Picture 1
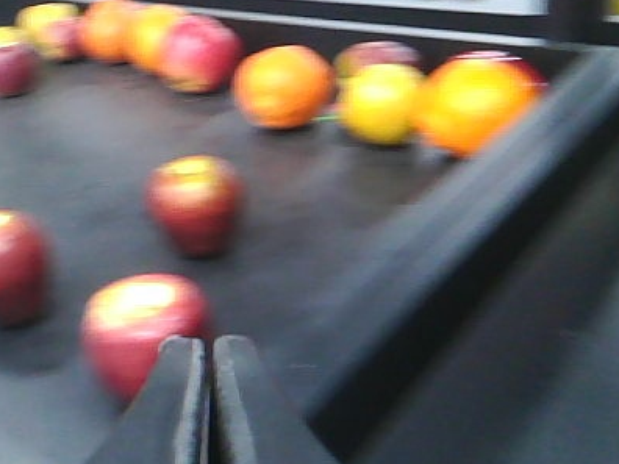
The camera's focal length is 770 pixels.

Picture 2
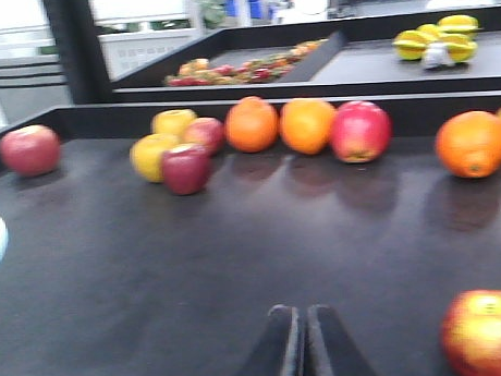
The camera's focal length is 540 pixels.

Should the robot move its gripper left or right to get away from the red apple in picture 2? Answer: left
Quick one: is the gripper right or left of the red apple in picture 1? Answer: right
